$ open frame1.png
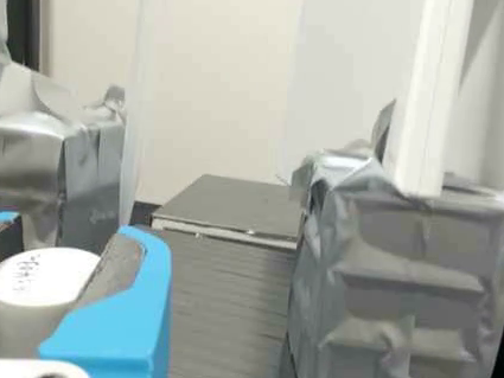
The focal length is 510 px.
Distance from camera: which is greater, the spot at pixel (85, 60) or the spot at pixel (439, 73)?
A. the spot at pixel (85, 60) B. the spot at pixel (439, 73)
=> A.
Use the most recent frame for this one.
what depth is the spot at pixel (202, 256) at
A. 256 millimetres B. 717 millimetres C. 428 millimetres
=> C.
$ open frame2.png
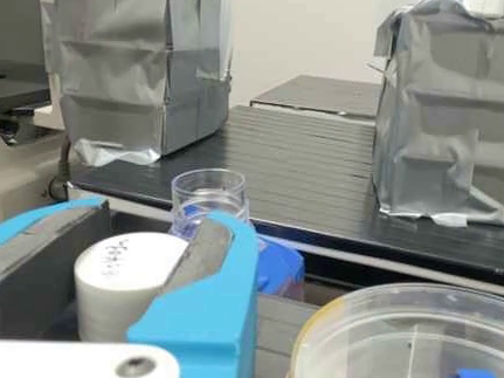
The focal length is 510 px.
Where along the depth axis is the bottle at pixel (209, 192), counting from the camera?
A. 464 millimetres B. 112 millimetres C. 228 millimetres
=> C.
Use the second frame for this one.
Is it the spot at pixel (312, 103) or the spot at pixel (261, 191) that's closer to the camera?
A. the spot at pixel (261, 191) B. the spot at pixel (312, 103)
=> A.
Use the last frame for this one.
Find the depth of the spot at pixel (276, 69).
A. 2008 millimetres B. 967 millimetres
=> B.
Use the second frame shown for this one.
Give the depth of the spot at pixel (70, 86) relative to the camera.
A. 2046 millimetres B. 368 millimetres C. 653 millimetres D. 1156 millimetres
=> B.
